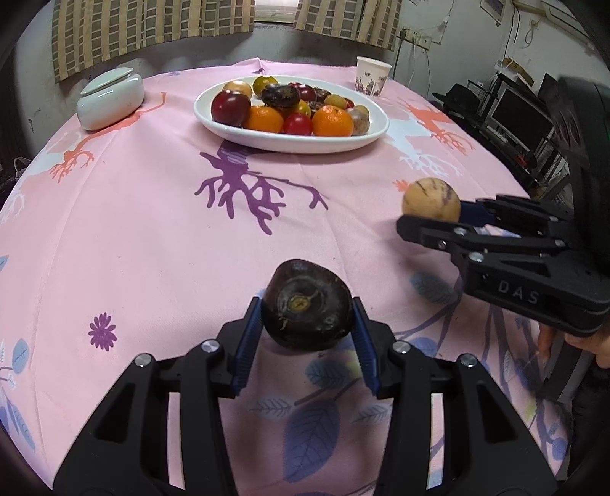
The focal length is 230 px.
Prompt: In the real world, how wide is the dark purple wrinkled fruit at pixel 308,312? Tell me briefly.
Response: Maybe 1.8 inches.

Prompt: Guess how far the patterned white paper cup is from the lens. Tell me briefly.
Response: It's 13.7 inches away.

